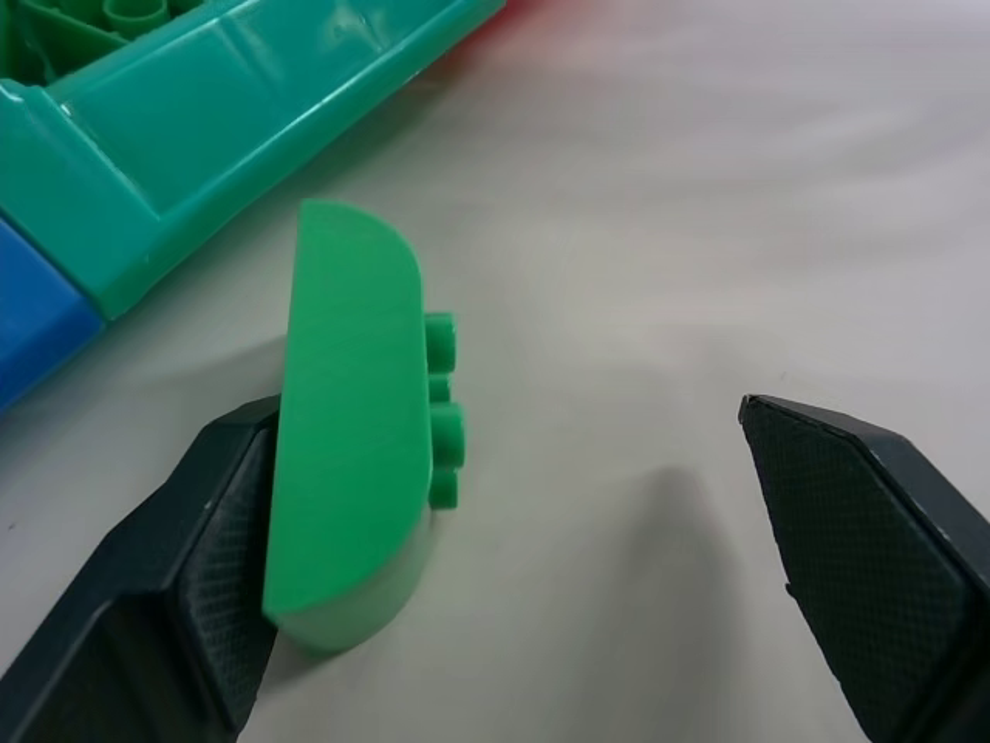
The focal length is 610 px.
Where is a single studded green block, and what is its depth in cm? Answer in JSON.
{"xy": [350, 432], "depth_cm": 7.4}
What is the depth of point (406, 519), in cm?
7.0
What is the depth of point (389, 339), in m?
0.082
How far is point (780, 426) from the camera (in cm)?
8.9
